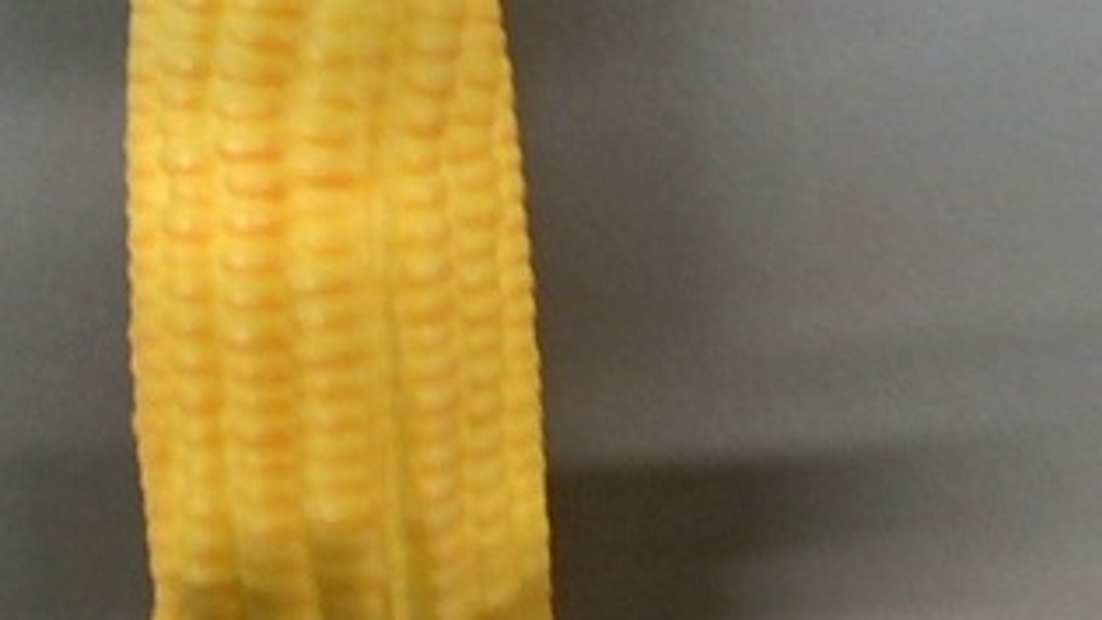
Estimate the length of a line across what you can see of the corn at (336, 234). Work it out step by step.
True span ≈ 4.4 cm
Edge pixels: (132, 248), (527, 221)
Span in pixels = √((527 - 132)² + (248 - 221)²) = 396 px
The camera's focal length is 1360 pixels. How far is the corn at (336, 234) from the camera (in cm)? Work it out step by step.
Depth = focal length · true span / span in pixels = 1360 · 4.4 / 396 = 15.1 cm
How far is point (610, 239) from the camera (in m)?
0.18
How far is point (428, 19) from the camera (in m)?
0.15
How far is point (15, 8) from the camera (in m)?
0.18
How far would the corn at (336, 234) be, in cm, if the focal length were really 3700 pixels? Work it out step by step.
Depth = focal length · true span / span in pixels = 3700 · 4.4 / 396 = 41.1 cm
